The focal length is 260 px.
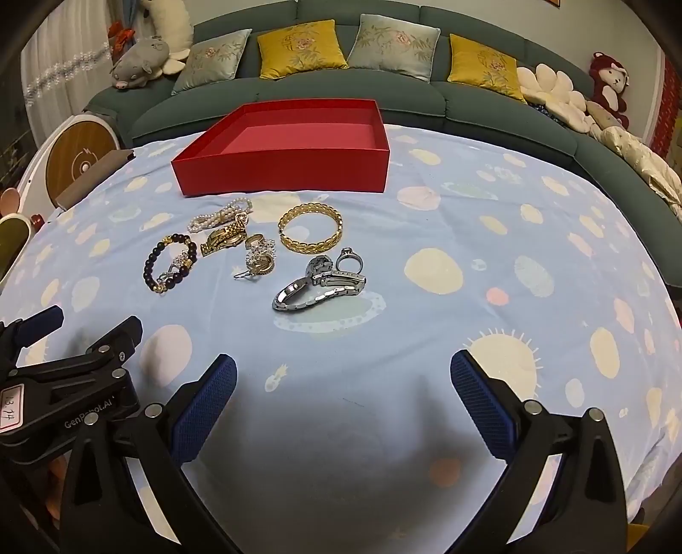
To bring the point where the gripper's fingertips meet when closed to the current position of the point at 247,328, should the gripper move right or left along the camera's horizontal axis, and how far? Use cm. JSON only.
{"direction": "left", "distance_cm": 6.3}

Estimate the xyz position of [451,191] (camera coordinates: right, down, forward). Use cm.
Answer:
(12.5, -9.6, 26.9)

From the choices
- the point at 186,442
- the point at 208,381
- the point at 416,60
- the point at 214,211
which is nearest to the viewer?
the point at 186,442

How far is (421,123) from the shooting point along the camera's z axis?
80.9 cm

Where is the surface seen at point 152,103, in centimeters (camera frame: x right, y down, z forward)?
(-98.5, -90.4, 86.9)

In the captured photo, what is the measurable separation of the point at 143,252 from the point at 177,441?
22.8 cm

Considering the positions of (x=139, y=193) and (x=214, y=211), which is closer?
(x=214, y=211)

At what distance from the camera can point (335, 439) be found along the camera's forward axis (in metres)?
0.121

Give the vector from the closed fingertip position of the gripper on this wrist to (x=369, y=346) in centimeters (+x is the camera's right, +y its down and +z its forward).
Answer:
(1.6, 0.6, 2.7)

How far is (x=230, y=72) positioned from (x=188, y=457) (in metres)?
1.476

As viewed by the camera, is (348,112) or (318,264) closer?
(318,264)

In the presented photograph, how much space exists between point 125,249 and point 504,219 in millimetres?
414

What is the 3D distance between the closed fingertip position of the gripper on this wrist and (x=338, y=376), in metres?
0.026

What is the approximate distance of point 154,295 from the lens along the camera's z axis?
0.178 metres

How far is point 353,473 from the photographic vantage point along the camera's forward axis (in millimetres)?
108

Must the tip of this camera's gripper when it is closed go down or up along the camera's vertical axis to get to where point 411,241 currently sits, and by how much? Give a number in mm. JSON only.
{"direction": "up", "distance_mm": 66}

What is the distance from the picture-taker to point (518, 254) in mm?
208

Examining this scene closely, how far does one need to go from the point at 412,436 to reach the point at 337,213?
185 millimetres

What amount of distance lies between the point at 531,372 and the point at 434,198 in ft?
0.641

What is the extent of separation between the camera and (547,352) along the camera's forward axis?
0.145 meters

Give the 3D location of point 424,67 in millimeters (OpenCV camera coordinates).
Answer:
(397, -993, 906)

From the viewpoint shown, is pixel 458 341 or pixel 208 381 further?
pixel 458 341

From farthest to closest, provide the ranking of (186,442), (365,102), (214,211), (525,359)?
(365,102) > (214,211) > (525,359) > (186,442)

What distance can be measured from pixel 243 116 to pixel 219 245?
0.322 metres

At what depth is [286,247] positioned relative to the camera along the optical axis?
211mm

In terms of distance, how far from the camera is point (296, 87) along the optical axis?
787mm

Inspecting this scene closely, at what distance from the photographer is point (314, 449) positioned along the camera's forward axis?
116 mm
